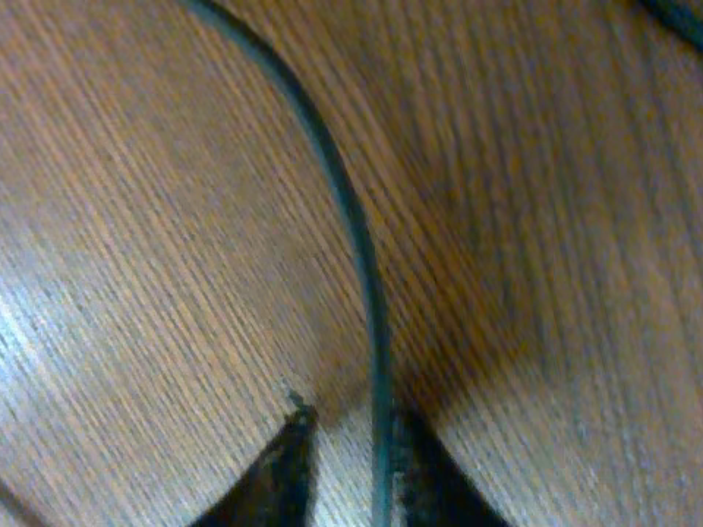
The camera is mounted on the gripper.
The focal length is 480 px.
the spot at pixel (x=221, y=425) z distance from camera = 0.107 metres
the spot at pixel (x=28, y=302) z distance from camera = 0.111 metres
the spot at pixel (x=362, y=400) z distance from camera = 0.099 metres
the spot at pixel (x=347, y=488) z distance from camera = 0.103 metres
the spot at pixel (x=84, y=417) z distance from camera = 0.113 metres
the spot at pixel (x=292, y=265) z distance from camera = 0.098 metres
